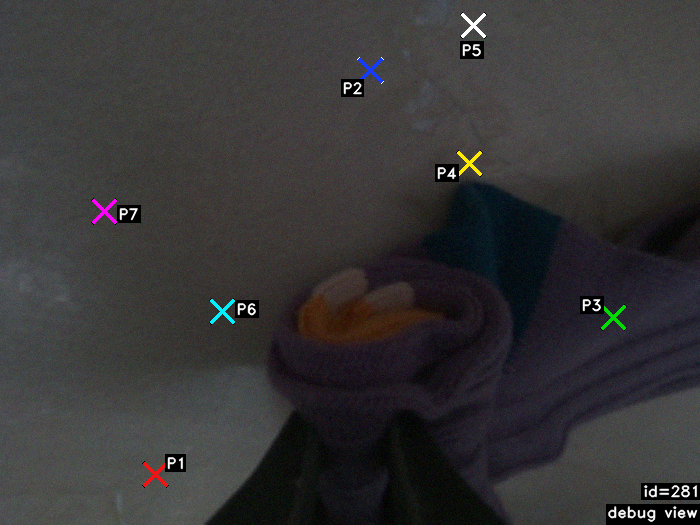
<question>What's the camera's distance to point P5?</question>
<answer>About 3.6 in.</answer>
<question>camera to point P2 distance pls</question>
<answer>Looks like 3.5 in.</answer>
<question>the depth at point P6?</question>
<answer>That's 3.8 in.</answer>
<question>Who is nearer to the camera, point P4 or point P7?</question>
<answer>Point P7 is the nearer one.</answer>
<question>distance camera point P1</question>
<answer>The camera is 4.2 in from point P1.</answer>
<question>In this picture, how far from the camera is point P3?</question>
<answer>About 4.1 in from the camera.</answer>
